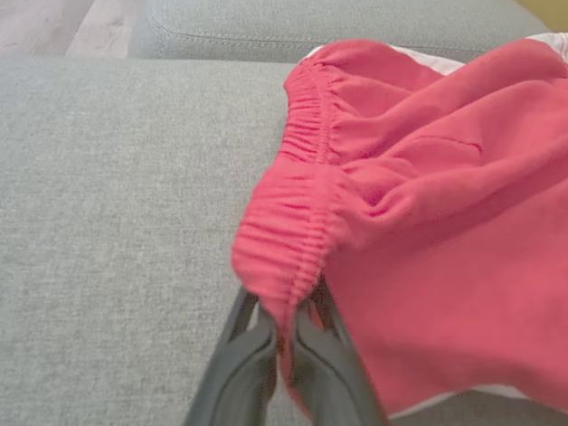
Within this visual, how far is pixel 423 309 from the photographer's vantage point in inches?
5.04

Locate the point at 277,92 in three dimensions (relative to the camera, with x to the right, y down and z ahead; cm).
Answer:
(-0.5, -7.6, 28.4)

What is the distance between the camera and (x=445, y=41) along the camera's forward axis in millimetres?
519

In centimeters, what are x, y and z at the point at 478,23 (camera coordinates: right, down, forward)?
(23.6, -23.0, 54.5)

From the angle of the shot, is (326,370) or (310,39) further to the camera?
(310,39)

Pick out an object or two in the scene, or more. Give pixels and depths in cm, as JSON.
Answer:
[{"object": "garment", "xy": [516, 252], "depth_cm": 14.8}]

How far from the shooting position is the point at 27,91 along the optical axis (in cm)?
26.3

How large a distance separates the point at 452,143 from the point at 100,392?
15.0 centimetres

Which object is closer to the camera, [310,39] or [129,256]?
[129,256]

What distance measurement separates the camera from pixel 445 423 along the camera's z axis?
12.9 cm

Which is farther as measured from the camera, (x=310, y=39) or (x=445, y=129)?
(x=310, y=39)

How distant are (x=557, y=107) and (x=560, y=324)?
0.129 meters

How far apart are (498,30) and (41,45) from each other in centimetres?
110.7

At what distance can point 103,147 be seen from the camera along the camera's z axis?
0.722 feet

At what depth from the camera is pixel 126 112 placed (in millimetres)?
249

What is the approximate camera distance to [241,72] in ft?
1.025

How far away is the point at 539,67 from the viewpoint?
23.4 centimetres
